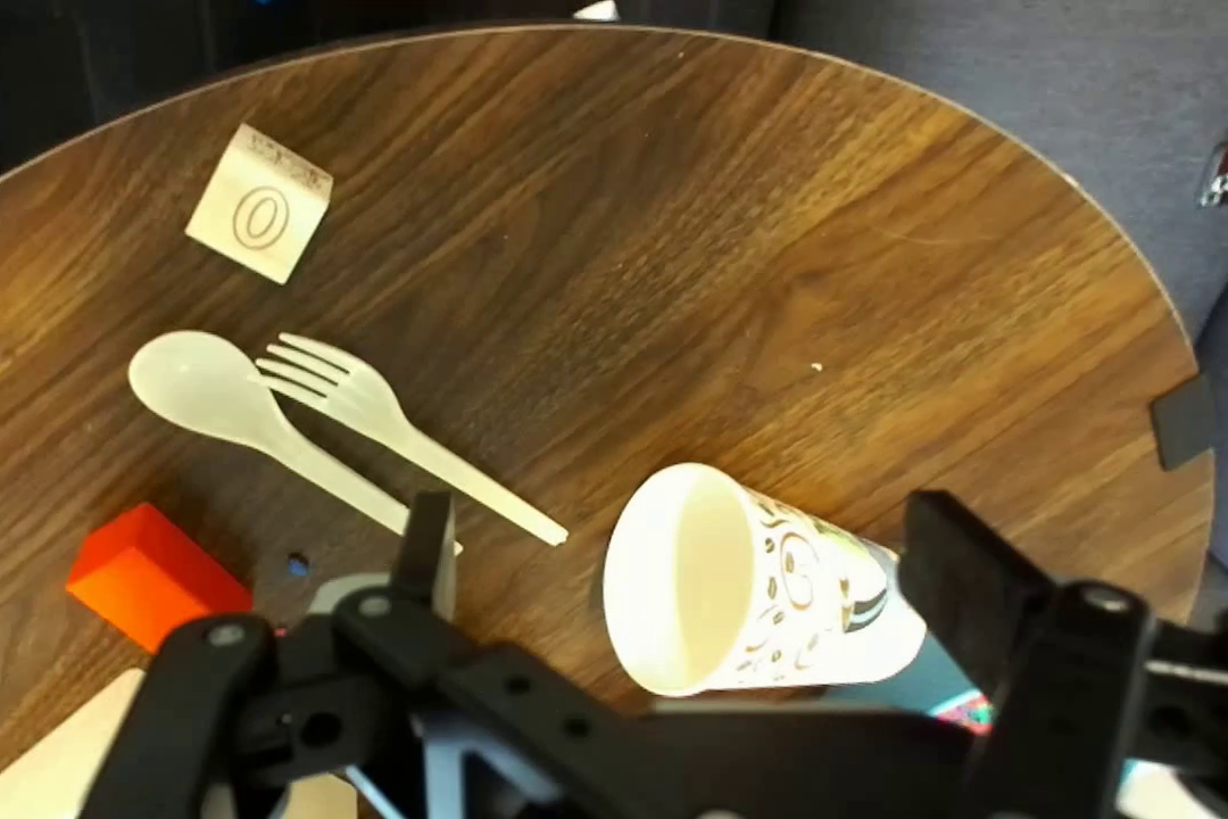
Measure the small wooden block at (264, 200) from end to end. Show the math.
Physical size ≈ 3.7 cm
Edge pixels: (233, 261), (291, 150)
Apparent size = √((291 - 233)² + (261 - 150)²) = 125 px
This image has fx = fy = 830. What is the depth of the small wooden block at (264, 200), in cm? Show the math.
Distance from the camera = focal length × physical size / apparent size = 830 × 3.7 / 125 = 24.6 cm
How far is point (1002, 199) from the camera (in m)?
0.327
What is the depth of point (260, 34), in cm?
123.4
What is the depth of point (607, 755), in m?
0.080
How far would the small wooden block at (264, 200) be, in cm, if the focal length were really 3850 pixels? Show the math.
Distance from the camera = focal length × physical size / apparent size = 3850 × 3.7 / 125 = 114.0 cm
